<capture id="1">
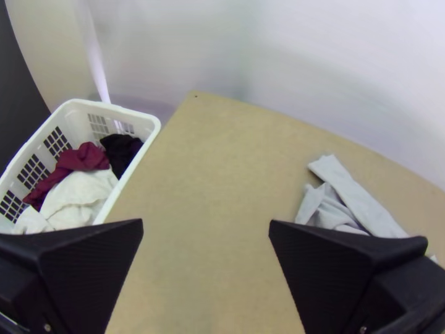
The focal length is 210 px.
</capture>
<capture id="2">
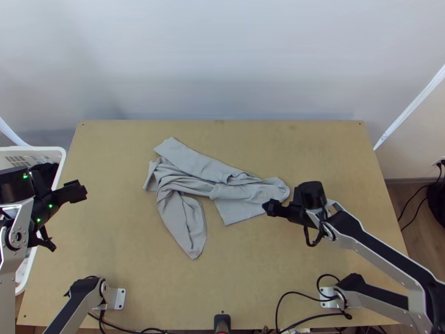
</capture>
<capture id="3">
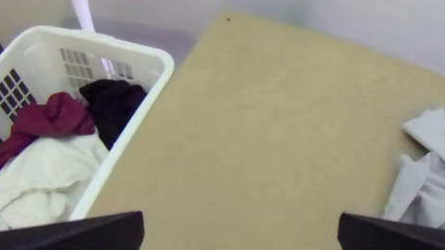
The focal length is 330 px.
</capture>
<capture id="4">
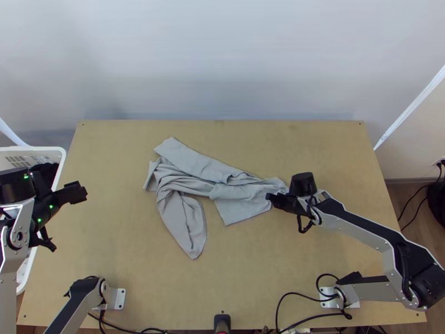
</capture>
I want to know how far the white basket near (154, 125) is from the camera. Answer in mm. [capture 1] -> Depth: 520 mm.
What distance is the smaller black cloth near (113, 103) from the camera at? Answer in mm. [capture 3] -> Its depth is about 607 mm.
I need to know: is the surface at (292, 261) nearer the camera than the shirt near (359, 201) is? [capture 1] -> Yes.
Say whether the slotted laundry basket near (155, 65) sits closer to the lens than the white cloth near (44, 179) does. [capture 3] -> No.
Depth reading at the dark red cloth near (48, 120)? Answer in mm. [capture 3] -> The depth is 518 mm.
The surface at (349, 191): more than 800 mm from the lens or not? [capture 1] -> No.
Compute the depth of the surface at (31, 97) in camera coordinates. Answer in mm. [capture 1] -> It's about 767 mm away.
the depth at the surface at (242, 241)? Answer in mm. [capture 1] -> Looks like 360 mm.
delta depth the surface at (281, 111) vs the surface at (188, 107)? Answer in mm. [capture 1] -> Estimated 95 mm.
